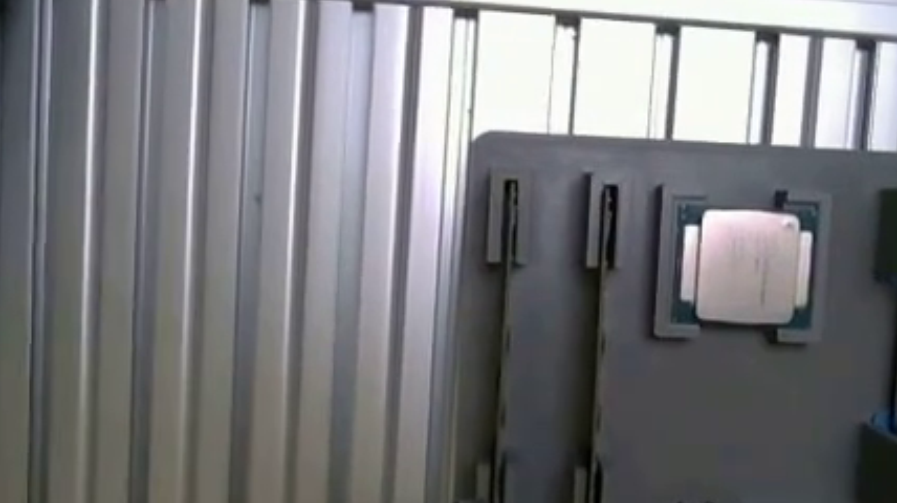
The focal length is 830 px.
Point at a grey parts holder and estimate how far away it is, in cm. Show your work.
Position in the image: (608, 418)
Edges: (459, 359), (891, 381)
Span in the image = sqrt((891 - 459)^2 + (381 - 359)^2) = 433 px
Actual span ≈ 17.2 cm
Depth = focal length * actual span / span in the image = 830 * 17.2 / 433 = 33.0 cm
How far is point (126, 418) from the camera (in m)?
0.326
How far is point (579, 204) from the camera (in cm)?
31.9
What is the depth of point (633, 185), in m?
0.318
